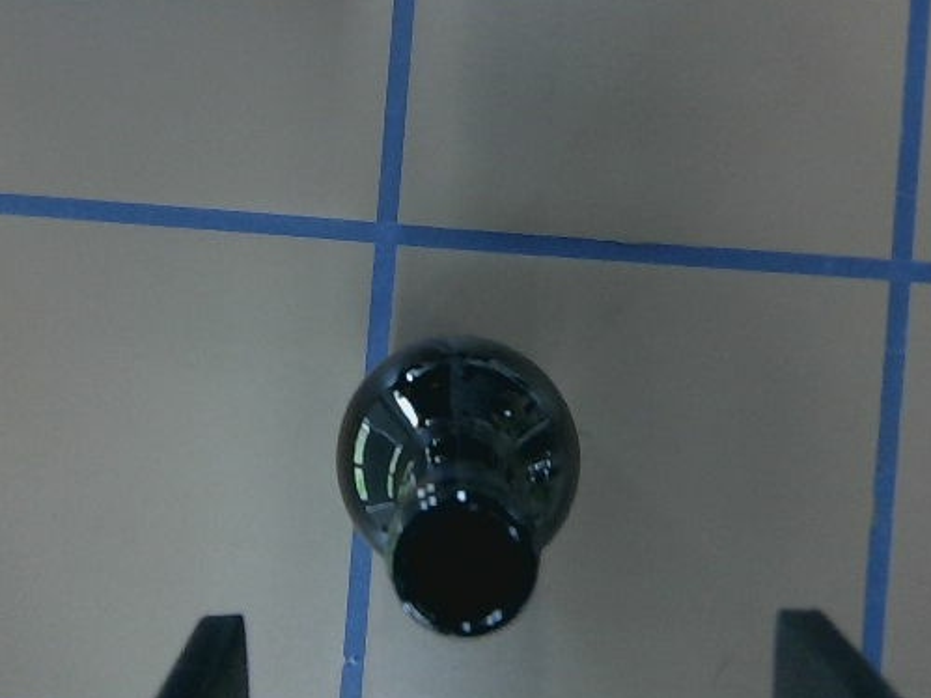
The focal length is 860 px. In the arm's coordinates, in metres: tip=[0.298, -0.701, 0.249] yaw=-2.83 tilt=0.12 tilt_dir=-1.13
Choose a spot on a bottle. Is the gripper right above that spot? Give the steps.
Bottle: pixel (493, 486)
Spot straight below the gripper: (504, 631)
Gap right in the image ~ -0.002 m
Gap up in the image ~ 0.026 m
Image right, in the arm's axes = (cos(yaw), sin(yaw)) = (cos(-2.83), sin(-2.83)) = (-0.952, -0.307)
Image up, in the arm's axes = (-sin(yaw), cos(yaw)) = (0.307, -0.952)
Move = gap right * image right + gap up * image up = -0.002 * (-0.952, -0.307) + 0.026 * (0.307, -0.952) = (0.010, -0.024) m
New position = tip + move = (0.298, -0.701) + (0.010, -0.024) = (0.308, -0.725) m
Distance to move = sqrt(0.010**2 + (-0.024)**2) = 0.026 m
Lined up (within 0.02 m)? 0.026 >= 0.02, so no
